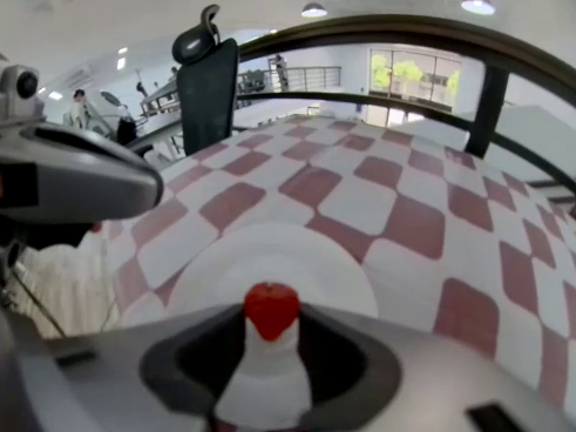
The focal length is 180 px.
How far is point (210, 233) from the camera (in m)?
0.194
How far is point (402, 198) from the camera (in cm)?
18.8
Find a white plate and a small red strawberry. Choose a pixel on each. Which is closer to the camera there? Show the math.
White plate: pixel (290, 251), depth ≈ 15.4 cm
Small red strawberry: pixel (272, 309), depth ≈ 8.1 cm
Compare the depths: 8.1 < 15.4
Closer: small red strawberry
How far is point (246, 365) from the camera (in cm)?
10.0
